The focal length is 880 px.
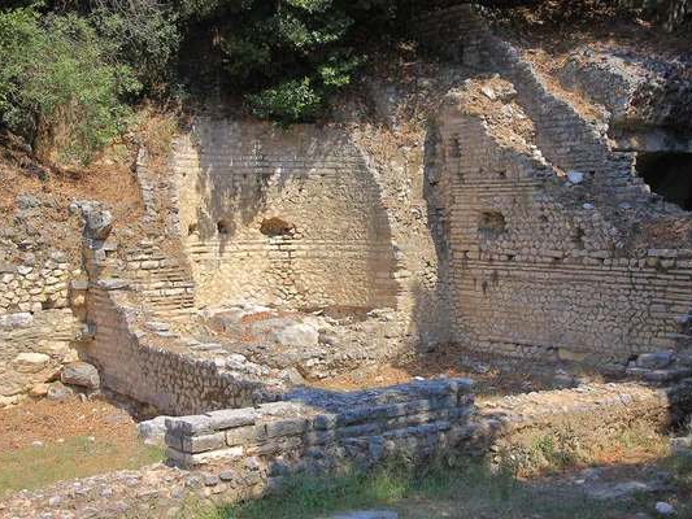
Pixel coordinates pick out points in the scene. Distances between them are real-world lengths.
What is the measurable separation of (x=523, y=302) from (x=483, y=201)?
1920 mm

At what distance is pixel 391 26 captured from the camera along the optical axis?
61.1 feet

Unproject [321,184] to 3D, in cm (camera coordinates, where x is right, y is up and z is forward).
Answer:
(-46, 141, 1662)

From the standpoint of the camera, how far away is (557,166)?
15.1 m

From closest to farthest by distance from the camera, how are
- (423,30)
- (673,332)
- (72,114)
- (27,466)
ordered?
(27,466), (673,332), (72,114), (423,30)

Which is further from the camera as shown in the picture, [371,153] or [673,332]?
[371,153]

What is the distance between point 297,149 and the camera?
54.9 ft

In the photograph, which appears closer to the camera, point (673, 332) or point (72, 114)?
point (673, 332)

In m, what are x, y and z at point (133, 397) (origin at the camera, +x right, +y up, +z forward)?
(-3.10, -2.01, 12.88)

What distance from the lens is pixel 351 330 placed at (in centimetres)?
1520

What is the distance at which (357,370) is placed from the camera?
14.6m

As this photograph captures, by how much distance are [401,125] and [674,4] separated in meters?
7.78

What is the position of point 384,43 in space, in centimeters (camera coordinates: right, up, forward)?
(81, 450, 1830)

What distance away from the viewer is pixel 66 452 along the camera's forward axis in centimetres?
1079

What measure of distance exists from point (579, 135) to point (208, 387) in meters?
7.78

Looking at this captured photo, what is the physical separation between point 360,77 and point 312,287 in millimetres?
4319

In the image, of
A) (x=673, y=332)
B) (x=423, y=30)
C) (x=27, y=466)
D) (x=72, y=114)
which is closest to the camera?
(x=27, y=466)

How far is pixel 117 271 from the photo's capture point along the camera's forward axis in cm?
1374

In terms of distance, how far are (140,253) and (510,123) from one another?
6.72 m

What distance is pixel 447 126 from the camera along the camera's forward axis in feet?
52.2

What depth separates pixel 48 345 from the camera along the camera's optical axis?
44.5ft

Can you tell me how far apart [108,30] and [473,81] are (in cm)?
665
